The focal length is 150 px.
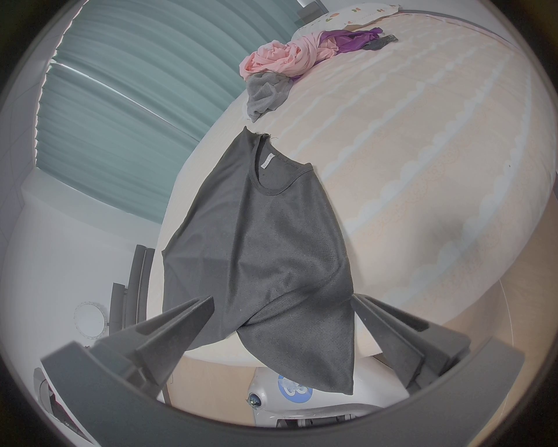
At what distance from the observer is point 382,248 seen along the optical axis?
11.3 centimetres

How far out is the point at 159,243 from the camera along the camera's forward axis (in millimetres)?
779

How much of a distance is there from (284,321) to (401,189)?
17.1 centimetres

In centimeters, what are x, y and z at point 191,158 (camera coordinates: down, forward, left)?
(-51.8, 104.4, 70.4)

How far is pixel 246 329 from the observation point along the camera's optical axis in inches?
6.16

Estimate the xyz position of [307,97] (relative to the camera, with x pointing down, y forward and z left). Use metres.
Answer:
(-0.278, 0.270, -0.064)

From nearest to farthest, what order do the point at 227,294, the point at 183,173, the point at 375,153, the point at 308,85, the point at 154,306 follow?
the point at 375,153 < the point at 227,294 < the point at 308,85 < the point at 154,306 < the point at 183,173

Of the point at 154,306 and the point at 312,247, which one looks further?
the point at 154,306

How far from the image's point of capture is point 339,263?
127 millimetres

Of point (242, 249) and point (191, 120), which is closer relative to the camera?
point (242, 249)

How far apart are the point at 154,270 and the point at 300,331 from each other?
91.9 centimetres

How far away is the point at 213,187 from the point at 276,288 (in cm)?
32.3

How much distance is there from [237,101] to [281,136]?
869 millimetres

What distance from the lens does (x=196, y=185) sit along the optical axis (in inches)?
21.74

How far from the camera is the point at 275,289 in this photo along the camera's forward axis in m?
0.157

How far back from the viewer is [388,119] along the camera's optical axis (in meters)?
0.140

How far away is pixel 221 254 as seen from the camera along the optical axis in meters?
0.251

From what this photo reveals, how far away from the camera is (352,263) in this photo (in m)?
0.126

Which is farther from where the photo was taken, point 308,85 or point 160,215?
point 160,215

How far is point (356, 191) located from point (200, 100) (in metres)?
1.674

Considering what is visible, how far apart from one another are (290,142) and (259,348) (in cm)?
30.6

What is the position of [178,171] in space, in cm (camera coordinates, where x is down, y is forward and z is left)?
(-64.5, 159.7, 125.8)

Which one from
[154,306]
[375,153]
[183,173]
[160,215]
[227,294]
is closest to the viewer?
[375,153]
